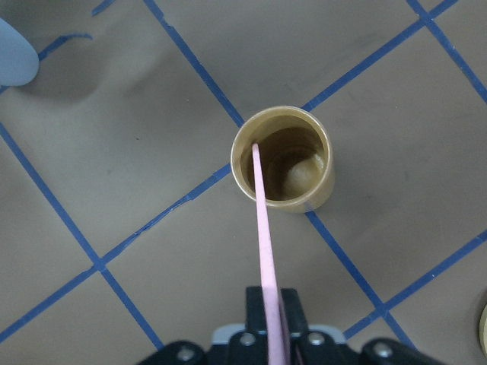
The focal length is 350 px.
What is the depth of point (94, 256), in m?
0.428
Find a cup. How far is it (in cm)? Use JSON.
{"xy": [294, 146], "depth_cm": 39.5}
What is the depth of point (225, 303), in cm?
42.0
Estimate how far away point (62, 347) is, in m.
0.432
